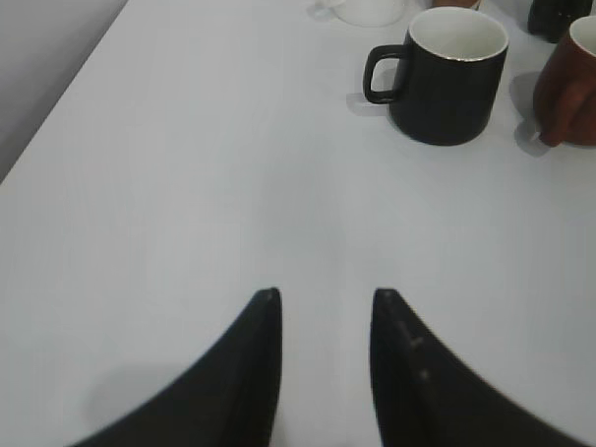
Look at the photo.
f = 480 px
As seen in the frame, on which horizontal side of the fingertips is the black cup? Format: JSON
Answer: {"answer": "right"}
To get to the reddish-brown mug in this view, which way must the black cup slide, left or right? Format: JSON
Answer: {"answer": "right"}
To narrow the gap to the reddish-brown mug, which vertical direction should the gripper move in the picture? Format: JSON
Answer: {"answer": "up"}
